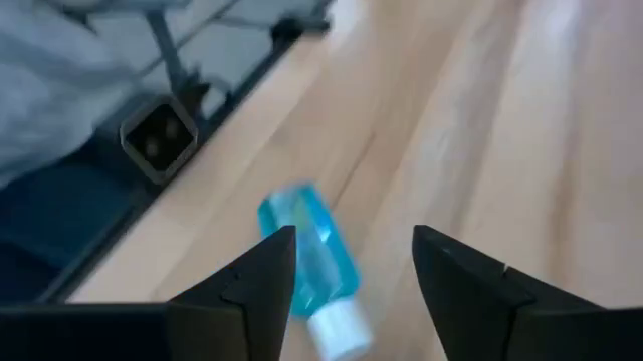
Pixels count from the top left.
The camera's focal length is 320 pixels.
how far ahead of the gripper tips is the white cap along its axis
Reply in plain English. About 0.4 inches.
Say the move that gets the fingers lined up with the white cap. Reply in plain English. Move the gripper 0.2 inches left and 2.0 inches down.
